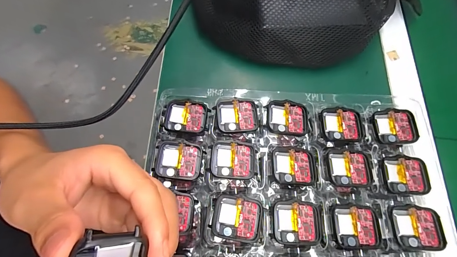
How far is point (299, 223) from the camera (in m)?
0.218
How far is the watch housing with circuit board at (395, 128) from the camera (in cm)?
25.6
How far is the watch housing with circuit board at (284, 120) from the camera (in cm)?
25.4
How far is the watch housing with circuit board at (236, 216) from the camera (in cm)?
21.9
